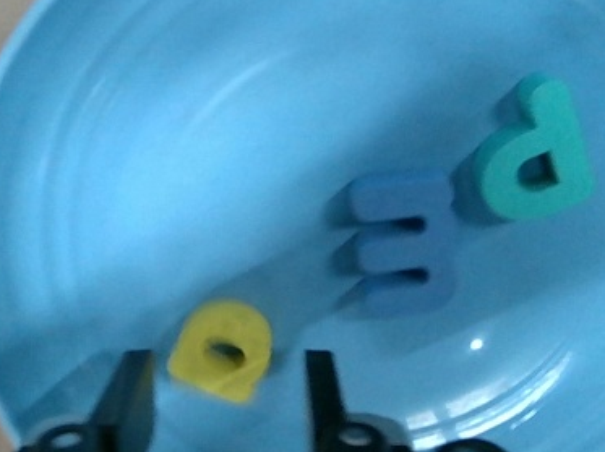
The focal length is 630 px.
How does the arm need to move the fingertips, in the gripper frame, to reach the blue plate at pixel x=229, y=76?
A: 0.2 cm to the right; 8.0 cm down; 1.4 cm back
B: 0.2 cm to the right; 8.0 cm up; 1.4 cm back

B: 0.2 cm to the right; 8.0 cm up; 1.4 cm back

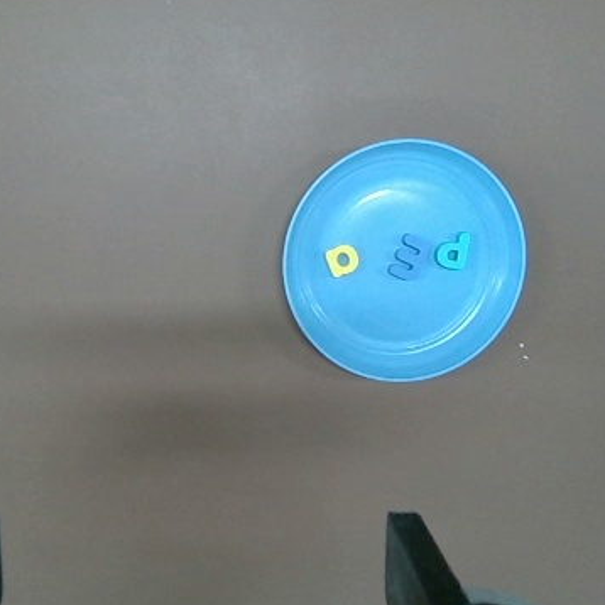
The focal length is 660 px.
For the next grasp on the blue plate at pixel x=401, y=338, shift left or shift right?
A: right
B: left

A: right

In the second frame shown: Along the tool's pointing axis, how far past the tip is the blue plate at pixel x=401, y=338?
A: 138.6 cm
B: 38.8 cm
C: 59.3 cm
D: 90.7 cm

B: 38.8 cm

